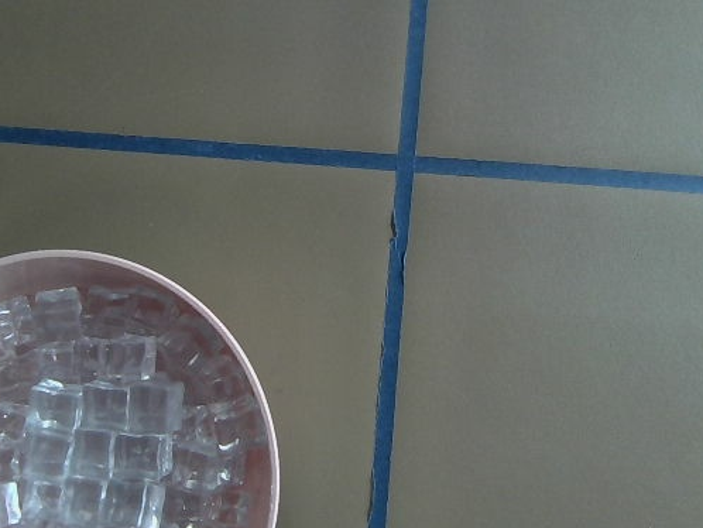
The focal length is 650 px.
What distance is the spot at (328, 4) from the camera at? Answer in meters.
approximately 0.391 meters
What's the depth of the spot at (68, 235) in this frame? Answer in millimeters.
approximately 389 millimeters
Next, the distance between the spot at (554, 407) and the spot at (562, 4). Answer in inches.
approximately 9.3 inches
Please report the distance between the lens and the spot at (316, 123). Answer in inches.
approximately 15.3 inches
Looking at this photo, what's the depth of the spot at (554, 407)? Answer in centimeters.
approximately 38.4 centimeters
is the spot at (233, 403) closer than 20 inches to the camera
yes
